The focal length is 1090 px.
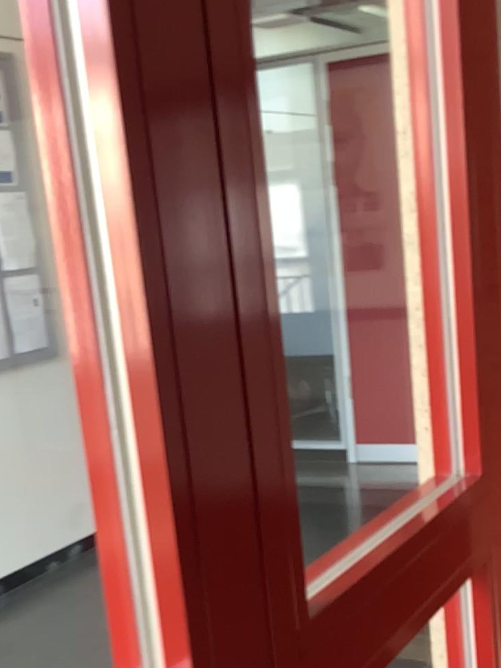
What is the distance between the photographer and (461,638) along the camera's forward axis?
1.13 m

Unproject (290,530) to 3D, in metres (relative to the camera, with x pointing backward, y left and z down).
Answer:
(-0.71, -0.03, 0.13)

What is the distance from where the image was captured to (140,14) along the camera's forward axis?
2.00ft

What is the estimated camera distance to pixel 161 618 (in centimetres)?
61

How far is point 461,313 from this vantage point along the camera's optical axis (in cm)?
110

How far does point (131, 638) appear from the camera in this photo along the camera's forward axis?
2.10 ft

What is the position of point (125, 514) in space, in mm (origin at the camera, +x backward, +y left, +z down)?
(-648, 75, 108)

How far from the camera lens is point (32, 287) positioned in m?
4.65

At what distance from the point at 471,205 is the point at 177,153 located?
544mm

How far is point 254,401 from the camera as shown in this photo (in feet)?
2.23

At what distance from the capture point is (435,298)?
113 cm

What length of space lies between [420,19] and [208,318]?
1.84 feet

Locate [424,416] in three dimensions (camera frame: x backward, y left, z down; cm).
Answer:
(-115, -18, 9)

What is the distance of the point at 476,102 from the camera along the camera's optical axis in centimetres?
113
